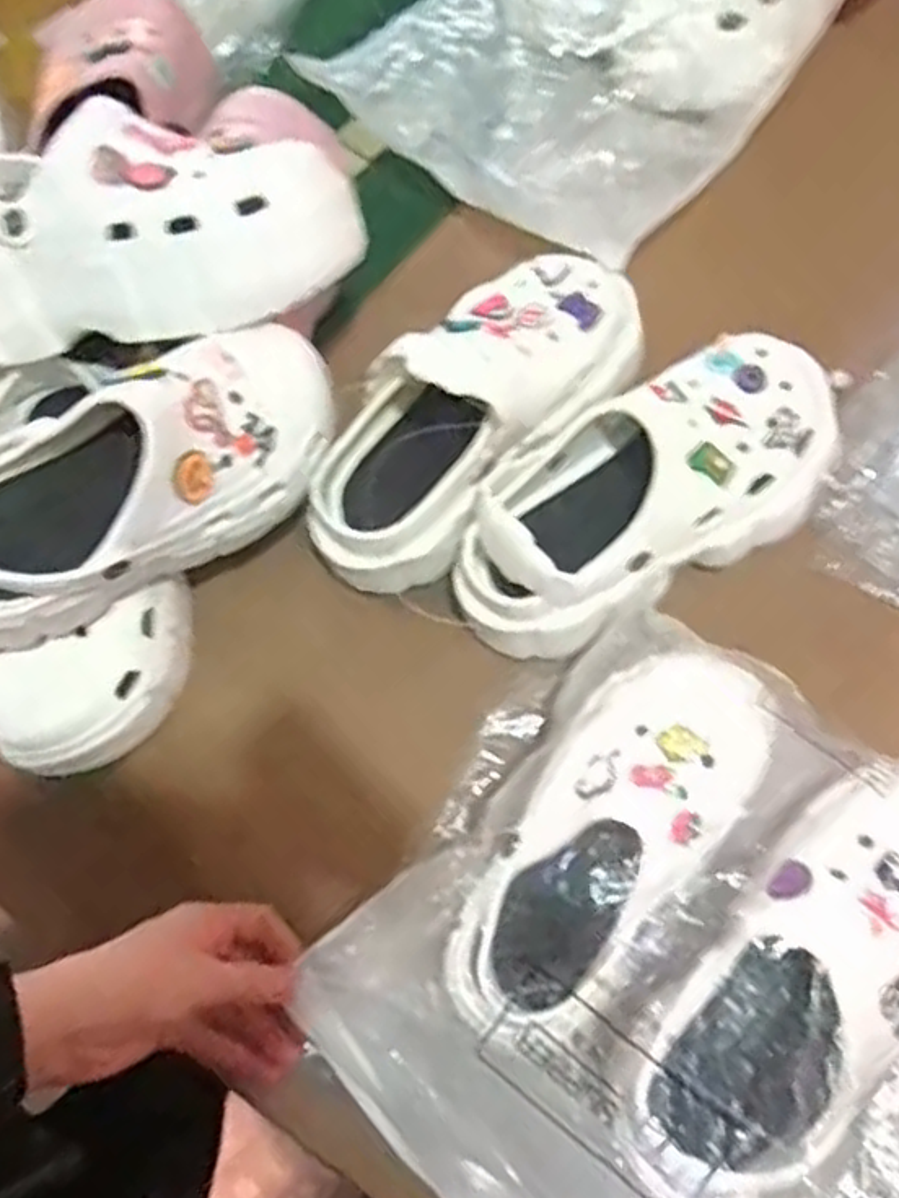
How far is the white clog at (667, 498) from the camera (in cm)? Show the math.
Edge pixels: (455, 603), (835, 393)
Actual size ≈ 27.1 cm
Apparent size = √((835 - 455)² + (603 - 393)²) = 434 px
Focal length ≈ 1010 px
Depth = focal length · actual size / apparent size = 1010 · 27.1 / 434 = 63.1 cm
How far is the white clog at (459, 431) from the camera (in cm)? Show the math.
Edge pixels: (605, 267), (325, 565)
Actual size ≈ 25.7 cm
Apparent size = √((605 - 325)² + (565 - 267)²) = 409 px
Depth = focal length · actual size / apparent size = 1010 · 25.7 / 409 = 63.5 cm
